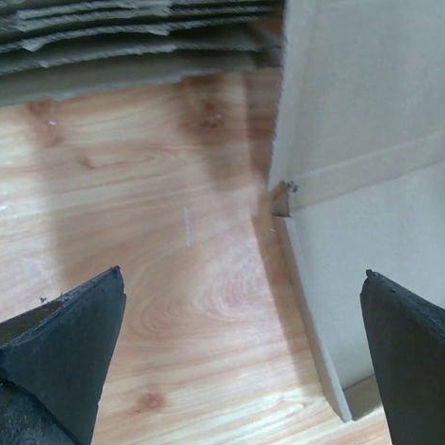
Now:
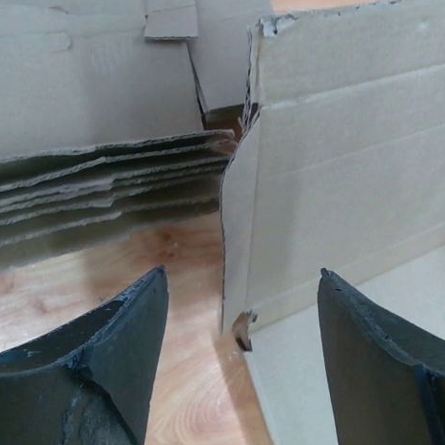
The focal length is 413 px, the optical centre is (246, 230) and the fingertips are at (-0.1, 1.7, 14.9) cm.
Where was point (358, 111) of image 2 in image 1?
out of view
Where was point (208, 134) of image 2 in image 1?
out of view
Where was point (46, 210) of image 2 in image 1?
[105, 28]
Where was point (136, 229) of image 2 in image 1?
[187, 73]
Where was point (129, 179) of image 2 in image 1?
[186, 7]
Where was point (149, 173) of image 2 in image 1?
[206, 3]
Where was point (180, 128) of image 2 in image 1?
out of view
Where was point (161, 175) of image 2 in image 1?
[217, 8]
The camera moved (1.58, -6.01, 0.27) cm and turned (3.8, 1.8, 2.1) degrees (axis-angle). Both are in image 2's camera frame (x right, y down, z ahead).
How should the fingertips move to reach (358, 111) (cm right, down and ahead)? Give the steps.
In image 1: out of view, so can't triangulate
Depth by eye: about 16.4 cm
Right of the camera = (x - centre x) * depth / focal length = (358 - 246) * 16.4 / 413 = 4.4 cm
Down from the camera = (y - centre y) * depth / focal length = (111 - 230) * 16.4 / 413 = -4.7 cm
Offset = (right, down, depth) - fingertips = (4.4, -4.7, 16.4) - (-0.1, 1.7, 14.9) = (4.5, -6.4, 1.5) cm
Would the fingertips close on that exact spot? no
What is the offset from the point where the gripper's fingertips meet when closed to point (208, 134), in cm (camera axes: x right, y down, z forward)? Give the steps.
In image 1: out of view, so can't triangulate
Depth by eye: about 17.6 cm
Right of the camera = (x - centre x) * depth / focal length = (208 - 246) * 17.6 / 413 = -1.6 cm
Down from the camera = (y - centre y) * depth / focal length = (134 - 230) * 17.6 / 413 = -4.1 cm
Offset = (right, down, depth) - fingertips = (-1.6, -4.1, 17.6) - (-0.1, 1.7, 14.9) = (-1.5, -5.8, 2.7) cm
Would the fingertips close on that exact spot? no
